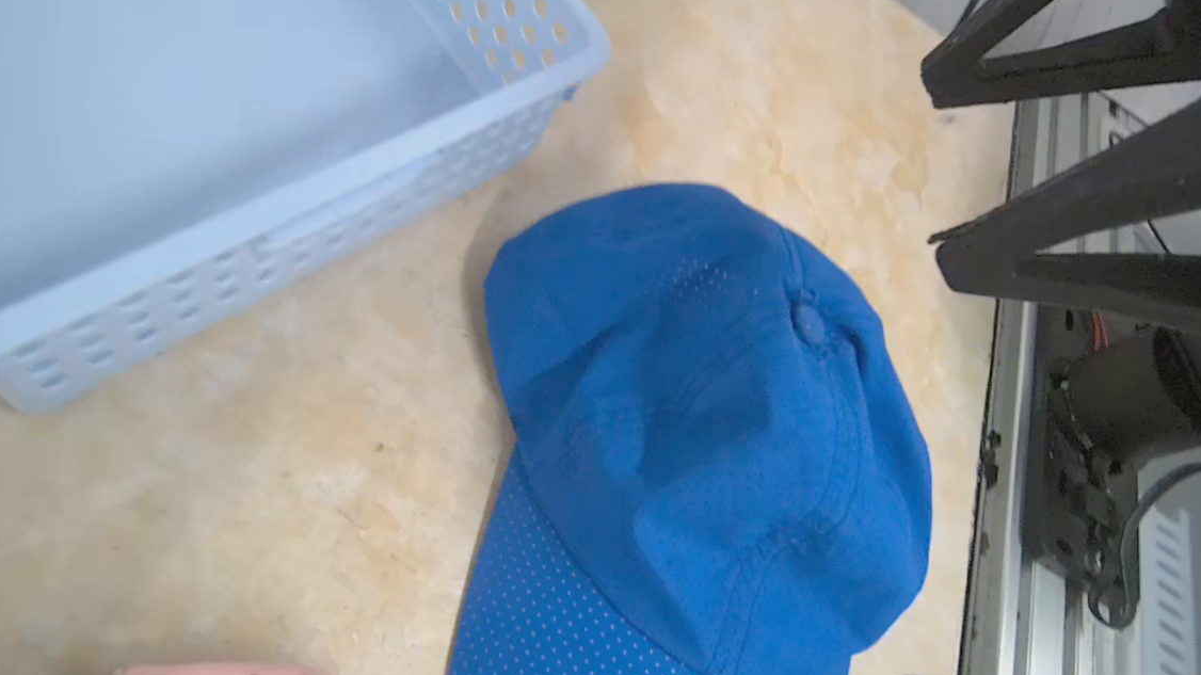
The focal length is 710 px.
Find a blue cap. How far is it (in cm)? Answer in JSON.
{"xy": [708, 531], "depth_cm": 24.3}
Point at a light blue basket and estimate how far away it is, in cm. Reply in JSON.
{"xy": [126, 6], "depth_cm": 30.6}
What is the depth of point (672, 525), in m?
0.242
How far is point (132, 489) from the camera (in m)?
0.242
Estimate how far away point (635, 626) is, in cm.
25.6
